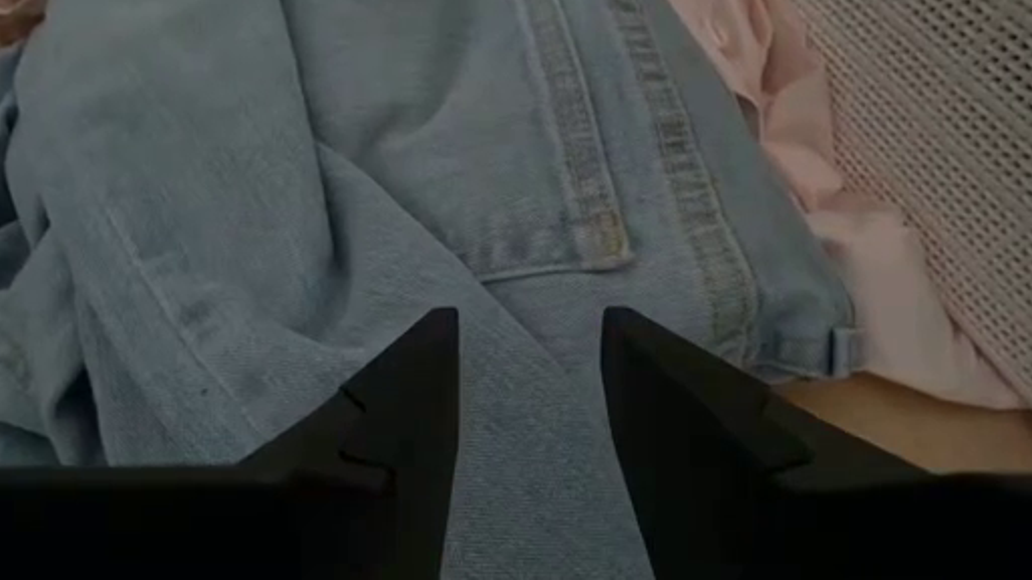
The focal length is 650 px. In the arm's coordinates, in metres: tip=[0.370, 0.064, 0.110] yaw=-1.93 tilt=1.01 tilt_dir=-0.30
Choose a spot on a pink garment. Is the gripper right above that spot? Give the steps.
Pink garment: at (741, 17)
Going straight down, the gripper lands at: (533, 446)
Error right in the image ≈ 0.082 m
Error up in the image ≈ 0.147 m
Image right, in the arm's axes = (cos(yaw), sin(yaw)) = (cos(-1.93), sin(-1.93)) = (-0.352, -0.936)
Image up, in the arm's axes = (-sin(yaw), cos(yaw)) = (0.936, -0.352)
Move = error right × image right + error up × image up = 0.082 × (-0.352, -0.936) + 0.147 × (0.936, -0.352) = (0.109, -0.128) m
Goal = tip + move = (0.370, 0.064) + (0.109, -0.128) = (0.479, -0.064) m
Distance to move = √(0.109² + (-0.128)²) = 0.168 m
Lined up (within 0.02 m)? 0.168 ≥ 0.02, so no
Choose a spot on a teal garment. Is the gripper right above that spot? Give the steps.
Teal garment: at (357, 109)
Going straight down, the gripper lands at: (533, 446)
Error right in the image ≈ -0.051 m
Error up in the image ≈ 0.105 m
Image right, in the arm's axes = (cos(yaw), sin(yaw)) = (cos(-1.93), sin(-1.93)) = (-0.352, -0.936)
Image up, in the arm's axes = (-sin(yaw), cos(yaw)) = (0.936, -0.352)
Move = error right × image right + error up × image up = -0.051 × (-0.352, -0.936) + 0.105 × (0.936, -0.352) = (0.116, 0.011) m
Goal = tip + move = (0.370, 0.064) + (0.116, 0.011) = (0.486, 0.075) m
Distance to move = √(0.116² + 0.011²) = 0.117 m
Lined up (within 0.02 m)? 0.117 ≥ 0.02, so no
